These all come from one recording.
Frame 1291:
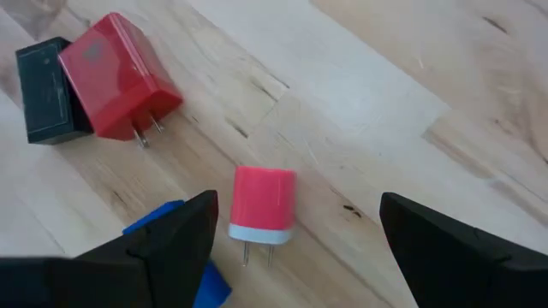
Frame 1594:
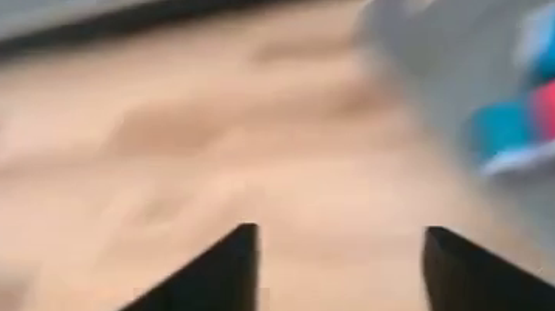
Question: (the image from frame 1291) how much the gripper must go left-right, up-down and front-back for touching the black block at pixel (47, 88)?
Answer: left 152 mm; up 35 mm; forward 80 mm

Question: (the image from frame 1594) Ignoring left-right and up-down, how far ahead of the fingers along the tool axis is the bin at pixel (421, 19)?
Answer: 181 mm

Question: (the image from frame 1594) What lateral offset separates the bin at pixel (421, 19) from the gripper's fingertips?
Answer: right 56 mm

